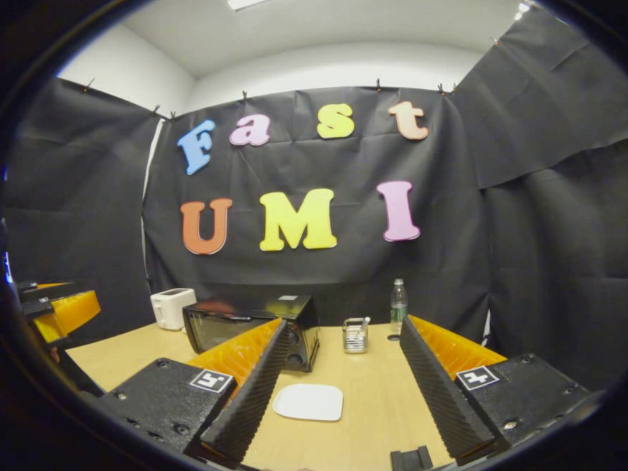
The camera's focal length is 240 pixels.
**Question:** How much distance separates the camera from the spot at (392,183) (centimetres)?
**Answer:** ~98.7 cm.

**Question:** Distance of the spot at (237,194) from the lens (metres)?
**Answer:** ~1.096 m.

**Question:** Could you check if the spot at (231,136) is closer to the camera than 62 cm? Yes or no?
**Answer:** No.

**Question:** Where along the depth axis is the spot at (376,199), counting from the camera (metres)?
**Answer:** ~1.002 m.

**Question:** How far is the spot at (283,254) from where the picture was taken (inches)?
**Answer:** ~41.0 in.

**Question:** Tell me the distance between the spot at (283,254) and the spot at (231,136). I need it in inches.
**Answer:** ~31.4 in.

